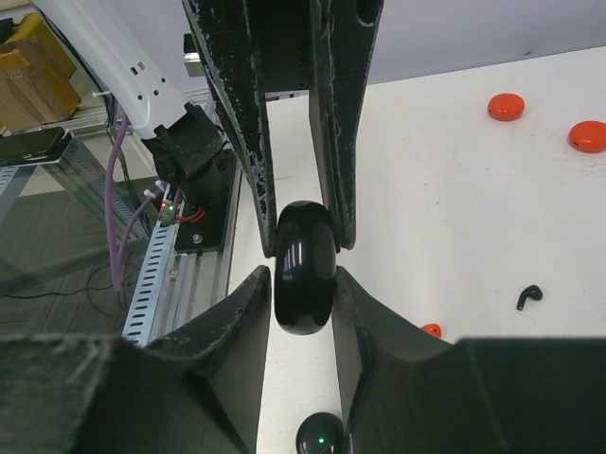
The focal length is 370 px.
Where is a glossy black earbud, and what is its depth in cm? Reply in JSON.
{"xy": [306, 250], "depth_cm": 12.0}
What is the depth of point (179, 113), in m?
0.432
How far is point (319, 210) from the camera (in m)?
0.128
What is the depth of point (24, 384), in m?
0.032
